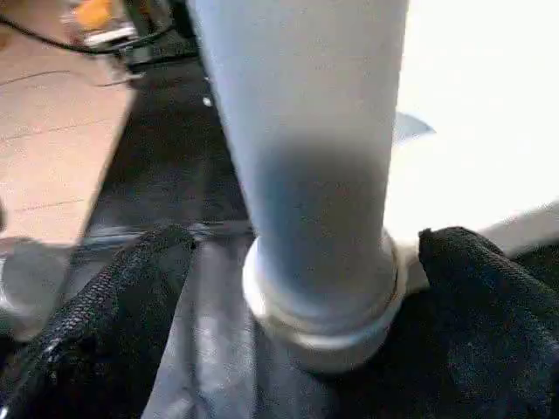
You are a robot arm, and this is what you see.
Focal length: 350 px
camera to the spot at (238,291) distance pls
22.0 centimeters

